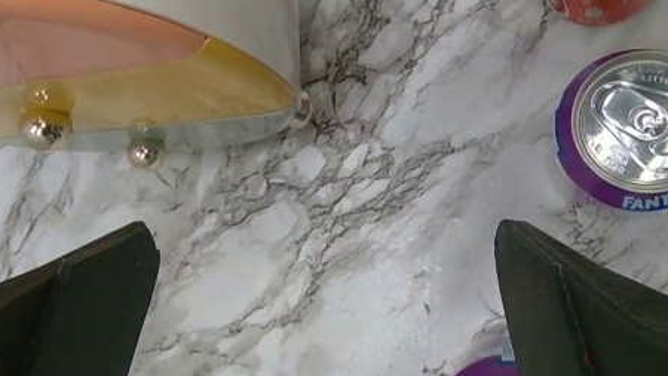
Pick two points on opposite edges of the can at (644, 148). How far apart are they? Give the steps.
Physical size ≈ 6.0 cm
Edges: (644, 51), (644, 210)
Apparent size = 210 - 51 = 159 px
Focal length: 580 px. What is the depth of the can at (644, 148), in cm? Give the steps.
Distance from the camera = focal length · physical size / apparent size = 580 · 6.0 / 159 = 21.9 cm
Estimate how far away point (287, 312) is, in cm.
37.0
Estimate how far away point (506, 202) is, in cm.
33.8
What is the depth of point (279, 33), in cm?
26.4
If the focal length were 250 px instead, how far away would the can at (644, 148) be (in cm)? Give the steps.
Distance from the camera = focal length · physical size / apparent size = 250 · 6.0 / 159 = 9.4 cm
